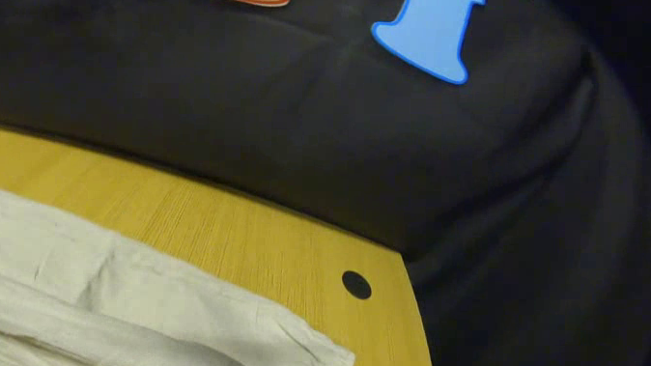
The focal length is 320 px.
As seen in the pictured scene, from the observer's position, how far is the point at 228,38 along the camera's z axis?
32.2 centimetres

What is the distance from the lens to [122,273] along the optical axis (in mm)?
219

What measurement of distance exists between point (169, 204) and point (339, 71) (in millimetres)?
291

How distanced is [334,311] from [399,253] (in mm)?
248

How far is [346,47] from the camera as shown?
35.1 cm

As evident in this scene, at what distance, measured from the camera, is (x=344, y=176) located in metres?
0.450

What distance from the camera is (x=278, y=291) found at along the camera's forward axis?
1.099 ft

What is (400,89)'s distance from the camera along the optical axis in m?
0.389

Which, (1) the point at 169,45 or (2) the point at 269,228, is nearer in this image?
(1) the point at 169,45

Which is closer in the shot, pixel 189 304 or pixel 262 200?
pixel 189 304

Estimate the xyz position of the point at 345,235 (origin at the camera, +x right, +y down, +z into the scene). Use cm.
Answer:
(3.5, 9.8, 52.3)

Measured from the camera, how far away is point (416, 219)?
51.5cm

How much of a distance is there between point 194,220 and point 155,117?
16.9 centimetres

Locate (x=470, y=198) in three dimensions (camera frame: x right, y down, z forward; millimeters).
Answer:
(259, 12, 501)

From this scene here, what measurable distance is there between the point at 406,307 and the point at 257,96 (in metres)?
0.411

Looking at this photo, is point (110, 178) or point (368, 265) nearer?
point (110, 178)

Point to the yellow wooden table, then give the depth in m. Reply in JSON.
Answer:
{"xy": [210, 227], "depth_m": 0.366}

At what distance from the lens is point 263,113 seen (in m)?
0.384
